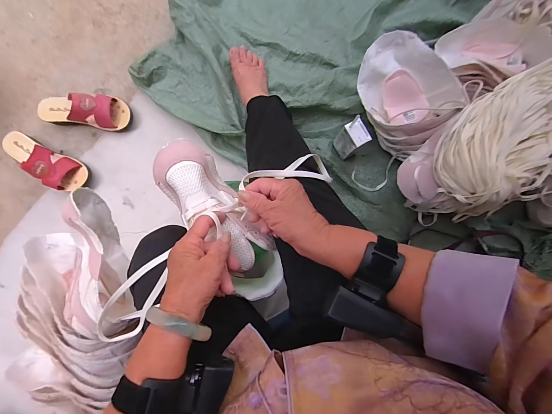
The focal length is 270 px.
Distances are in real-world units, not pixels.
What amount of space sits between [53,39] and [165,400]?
0.926m

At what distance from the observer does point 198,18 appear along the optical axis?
661 mm

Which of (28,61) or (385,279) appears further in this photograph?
(28,61)

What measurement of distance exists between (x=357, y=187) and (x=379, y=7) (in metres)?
0.455

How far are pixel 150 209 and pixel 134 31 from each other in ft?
1.561

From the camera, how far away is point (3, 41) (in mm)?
710

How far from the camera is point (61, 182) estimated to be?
0.684 m

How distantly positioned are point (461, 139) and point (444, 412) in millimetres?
465

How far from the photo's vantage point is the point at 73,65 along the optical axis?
28.37 inches

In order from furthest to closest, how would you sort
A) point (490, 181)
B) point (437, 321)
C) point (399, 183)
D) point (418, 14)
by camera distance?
point (418, 14) → point (399, 183) → point (490, 181) → point (437, 321)

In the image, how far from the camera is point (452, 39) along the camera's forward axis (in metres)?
0.573

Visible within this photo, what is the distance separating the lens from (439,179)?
20.53 inches

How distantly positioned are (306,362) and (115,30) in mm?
902

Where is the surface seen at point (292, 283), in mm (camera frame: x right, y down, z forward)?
(22, 107, 380)

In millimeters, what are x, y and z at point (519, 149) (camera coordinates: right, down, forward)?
(433, -102, 484)

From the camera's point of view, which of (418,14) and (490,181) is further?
(418,14)

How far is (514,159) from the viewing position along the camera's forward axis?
18.83 inches

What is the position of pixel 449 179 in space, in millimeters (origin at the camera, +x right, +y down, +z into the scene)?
(318, -51, 498)

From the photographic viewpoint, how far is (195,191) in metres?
0.345

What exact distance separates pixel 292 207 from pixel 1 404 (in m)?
0.977

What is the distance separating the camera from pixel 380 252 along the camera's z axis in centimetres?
25.8

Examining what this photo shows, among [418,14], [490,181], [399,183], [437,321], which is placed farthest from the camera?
[418,14]

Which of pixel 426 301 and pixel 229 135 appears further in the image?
pixel 229 135
